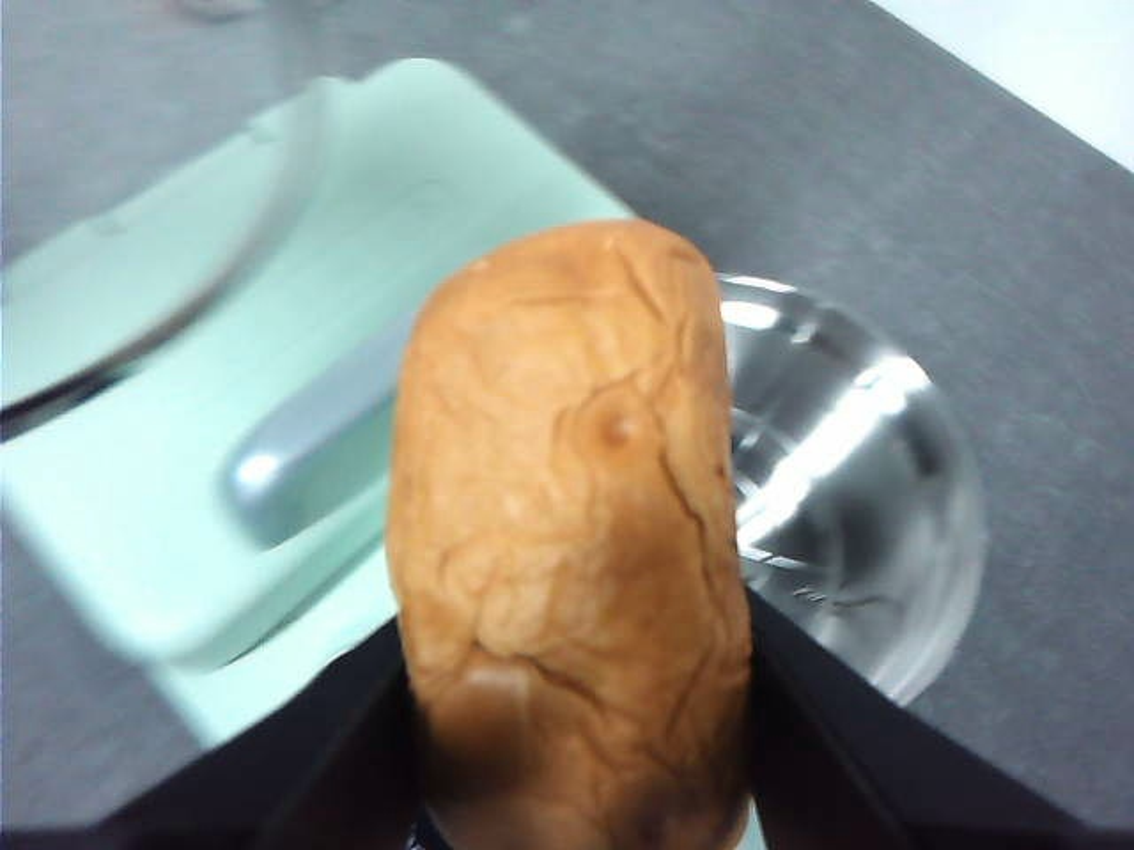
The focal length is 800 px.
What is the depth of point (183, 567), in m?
0.269
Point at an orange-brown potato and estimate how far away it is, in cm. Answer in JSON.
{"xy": [567, 549], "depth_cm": 8.7}
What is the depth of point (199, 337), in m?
0.303
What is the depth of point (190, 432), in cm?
28.7
